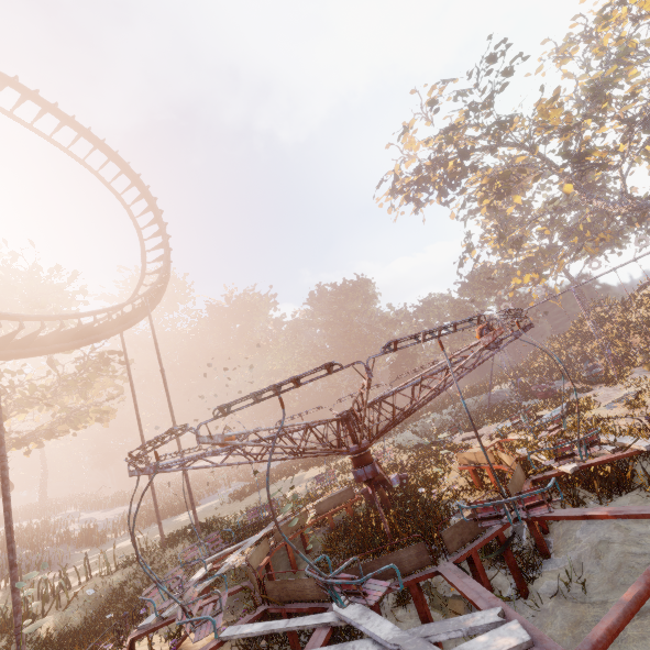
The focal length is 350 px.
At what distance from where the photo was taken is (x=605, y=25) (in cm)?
2473

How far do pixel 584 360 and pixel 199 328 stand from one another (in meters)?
65.9

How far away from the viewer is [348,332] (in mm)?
71745

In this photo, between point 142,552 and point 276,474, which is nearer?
point 142,552

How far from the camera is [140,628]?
25.9 ft

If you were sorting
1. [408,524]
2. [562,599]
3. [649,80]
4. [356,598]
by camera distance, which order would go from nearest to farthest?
1. [356,598]
2. [562,599]
3. [408,524]
4. [649,80]

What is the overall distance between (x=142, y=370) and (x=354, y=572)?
61220mm

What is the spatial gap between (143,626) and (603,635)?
8765 millimetres

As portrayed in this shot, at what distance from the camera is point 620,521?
20.2ft

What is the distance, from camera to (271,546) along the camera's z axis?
988cm

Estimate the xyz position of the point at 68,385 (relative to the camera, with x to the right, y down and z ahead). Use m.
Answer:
(-15.87, 3.70, 22.46)

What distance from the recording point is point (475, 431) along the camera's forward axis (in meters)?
4.42

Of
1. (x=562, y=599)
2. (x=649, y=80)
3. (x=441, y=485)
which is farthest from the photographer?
(x=649, y=80)

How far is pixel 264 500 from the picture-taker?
21616 mm

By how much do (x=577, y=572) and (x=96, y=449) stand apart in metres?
68.7

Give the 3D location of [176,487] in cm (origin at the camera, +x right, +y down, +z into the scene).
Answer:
(-1978, 2168, 4827)

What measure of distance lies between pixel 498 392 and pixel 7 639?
106 feet

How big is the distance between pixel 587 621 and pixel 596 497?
334cm

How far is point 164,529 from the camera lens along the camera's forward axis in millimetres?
23404

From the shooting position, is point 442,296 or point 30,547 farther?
point 442,296

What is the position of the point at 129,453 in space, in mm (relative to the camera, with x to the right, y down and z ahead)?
(-3374, 2212, 6250)

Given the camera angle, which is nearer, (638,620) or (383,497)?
(638,620)

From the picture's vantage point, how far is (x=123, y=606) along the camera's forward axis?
503 inches
